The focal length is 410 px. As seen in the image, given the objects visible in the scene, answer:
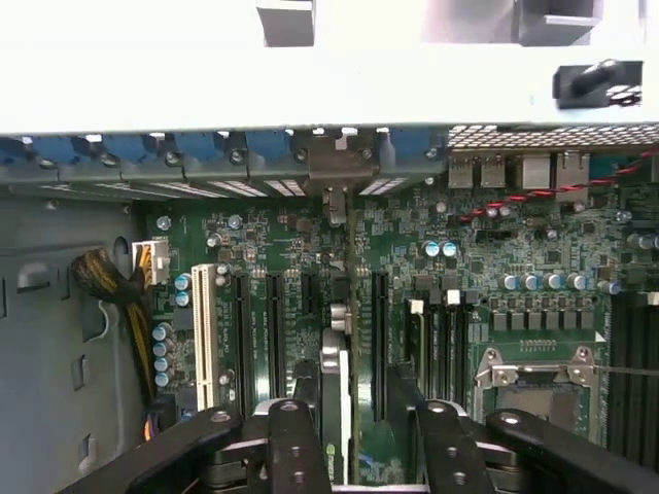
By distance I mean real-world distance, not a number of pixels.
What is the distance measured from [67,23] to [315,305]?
0.23 m

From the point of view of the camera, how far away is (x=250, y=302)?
0.785ft

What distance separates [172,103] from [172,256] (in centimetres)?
16.6

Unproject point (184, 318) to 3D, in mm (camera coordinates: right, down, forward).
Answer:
(-84, 39, 236)

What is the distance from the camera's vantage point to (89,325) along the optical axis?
7.48 inches

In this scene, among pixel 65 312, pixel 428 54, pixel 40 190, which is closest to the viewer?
pixel 428 54

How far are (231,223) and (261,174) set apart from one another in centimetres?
11.2

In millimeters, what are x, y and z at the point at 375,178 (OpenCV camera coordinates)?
(16, -25, 141)

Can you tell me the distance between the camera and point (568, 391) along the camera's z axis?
24.2cm

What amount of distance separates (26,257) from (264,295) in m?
0.12

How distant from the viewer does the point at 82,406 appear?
0.18m

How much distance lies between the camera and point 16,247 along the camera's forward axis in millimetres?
147

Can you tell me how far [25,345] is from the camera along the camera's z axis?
0.493ft

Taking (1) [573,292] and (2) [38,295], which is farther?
(1) [573,292]

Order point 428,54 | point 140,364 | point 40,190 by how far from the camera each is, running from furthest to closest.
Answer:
point 140,364
point 40,190
point 428,54

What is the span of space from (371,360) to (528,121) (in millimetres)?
180

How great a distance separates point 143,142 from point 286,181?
4.9cm

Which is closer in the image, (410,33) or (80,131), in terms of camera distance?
(80,131)

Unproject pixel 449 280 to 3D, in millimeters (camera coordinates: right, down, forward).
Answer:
(70, 16, 234)

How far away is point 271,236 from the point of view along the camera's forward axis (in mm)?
237

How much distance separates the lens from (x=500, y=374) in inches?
9.32

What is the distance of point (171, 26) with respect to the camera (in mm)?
243

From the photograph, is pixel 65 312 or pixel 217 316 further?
pixel 217 316
